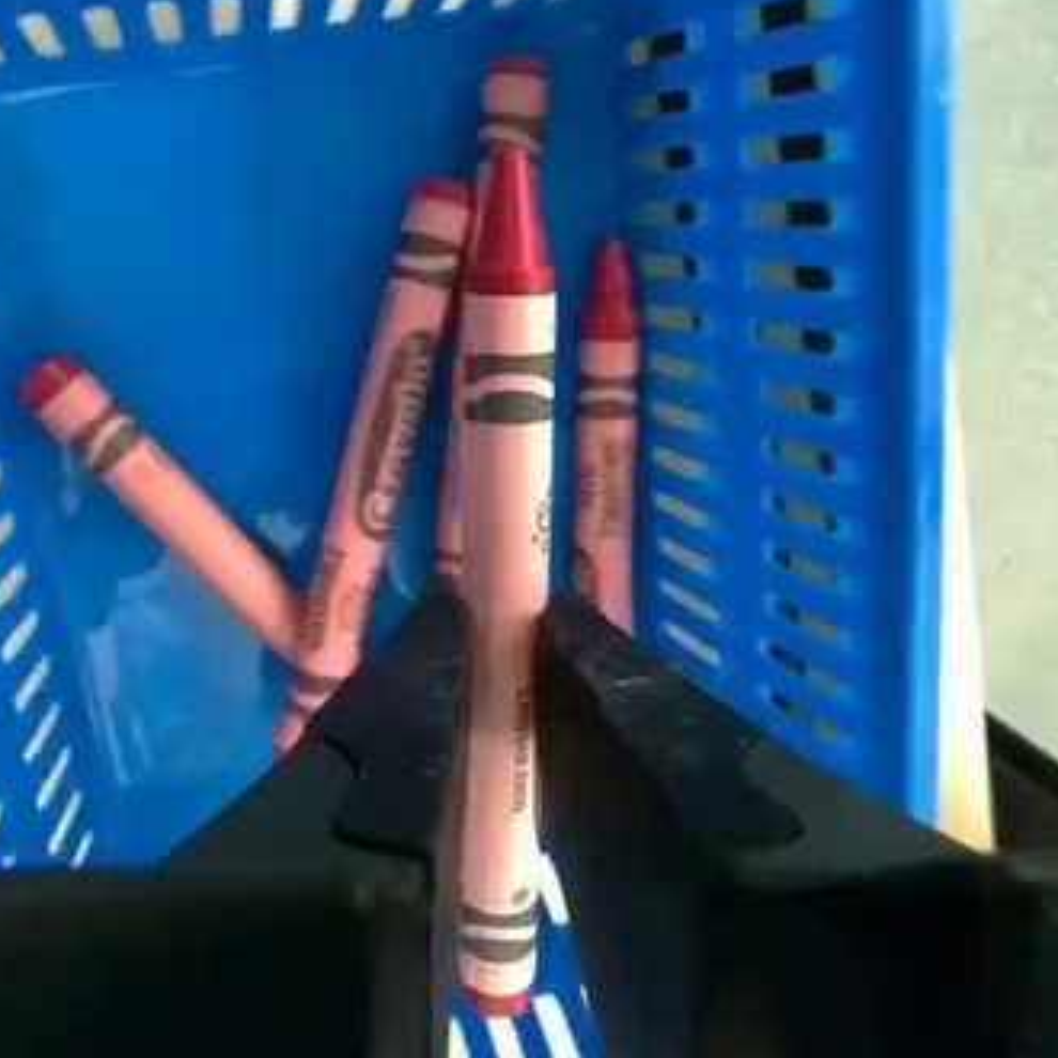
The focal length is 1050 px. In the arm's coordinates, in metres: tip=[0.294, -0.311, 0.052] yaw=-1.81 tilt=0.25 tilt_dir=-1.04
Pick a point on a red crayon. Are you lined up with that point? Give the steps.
Red crayon: at (498, 453)
Spot straight below the gripper: (439, 551)
Error right in the picture ≈ -0.005 m (measured in the arm's xy plane; from this camera angle, the point appears right of the landing spot)
Error up in the picture ≈ 0.024 m
Picture right, in the arm's axes = (cos(yaw), sin(yaw)) = (cos(-1.81), sin(-1.81)) = (-0.237, -0.972)
Picture up, in the arm's axes = (-sin(yaw), cos(yaw)) = (0.972, -0.237)
Move = error right · picture right + error up · picture up = -0.005 · (-0.237, -0.972) + 0.024 · (0.972, -0.237) = (0.025, -0.001) m
Target = tip + move = (0.294, -0.311) + (0.025, -0.001) = (0.319, -0.312) m
Length of the move = √(0.025² + (-0.001)²) = 0.025 m
Lined up (within 0.02 m)? 0.025 ≥ 0.02, so no
